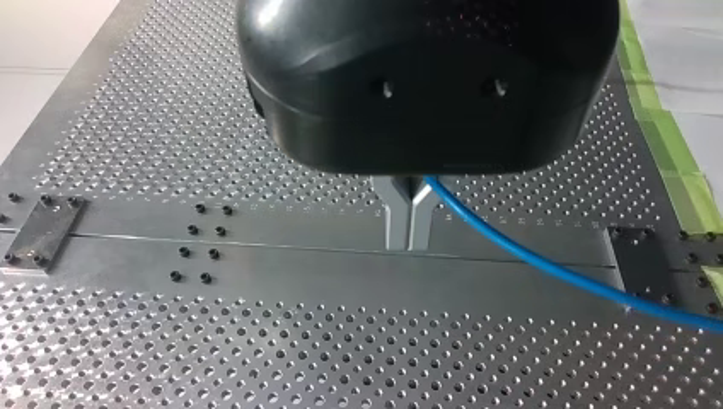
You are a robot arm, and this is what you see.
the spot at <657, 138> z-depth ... 663 mm.
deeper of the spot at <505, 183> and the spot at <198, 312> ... The spot at <505, 183>.
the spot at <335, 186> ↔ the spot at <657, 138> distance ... 416 mm.
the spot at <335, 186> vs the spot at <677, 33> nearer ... The spot at <335, 186>.
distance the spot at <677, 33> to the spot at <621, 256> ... 508 mm.
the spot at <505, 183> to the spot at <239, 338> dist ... 345 mm.
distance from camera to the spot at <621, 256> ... 539 mm.
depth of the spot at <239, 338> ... 479 mm.
